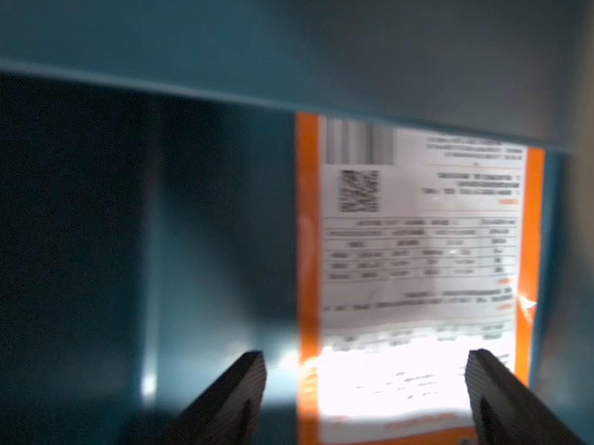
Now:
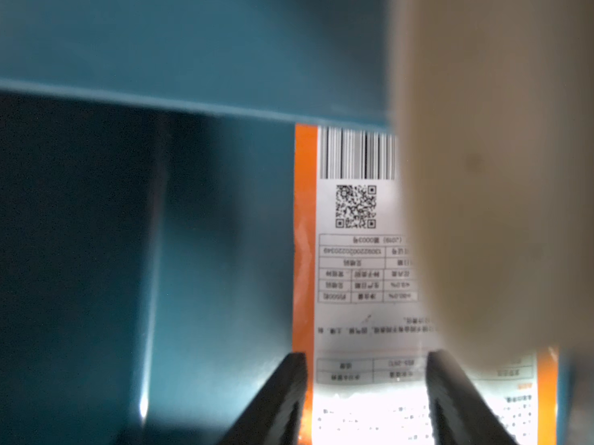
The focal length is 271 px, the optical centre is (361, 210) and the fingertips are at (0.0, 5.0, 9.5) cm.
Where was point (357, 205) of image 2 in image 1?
[360, 190]
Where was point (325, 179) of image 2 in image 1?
[329, 164]
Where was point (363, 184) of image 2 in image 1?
[366, 170]
